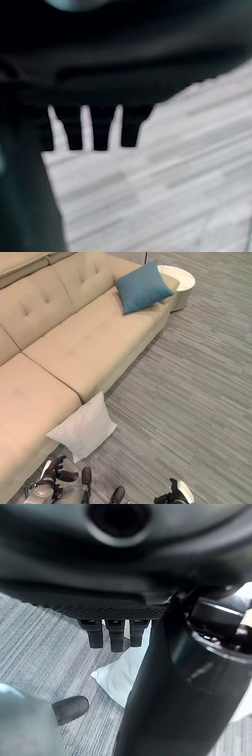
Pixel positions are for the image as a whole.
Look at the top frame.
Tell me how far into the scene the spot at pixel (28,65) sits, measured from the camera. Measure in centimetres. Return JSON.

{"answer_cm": 5.4}

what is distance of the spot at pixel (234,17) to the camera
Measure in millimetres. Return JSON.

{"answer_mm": 54}

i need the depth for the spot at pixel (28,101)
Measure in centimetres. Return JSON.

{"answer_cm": 7.0}

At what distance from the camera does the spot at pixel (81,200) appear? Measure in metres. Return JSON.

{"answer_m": 0.628}

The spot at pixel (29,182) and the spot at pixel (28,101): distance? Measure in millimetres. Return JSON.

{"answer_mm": 24}

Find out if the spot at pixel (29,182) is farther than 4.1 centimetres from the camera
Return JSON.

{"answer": true}

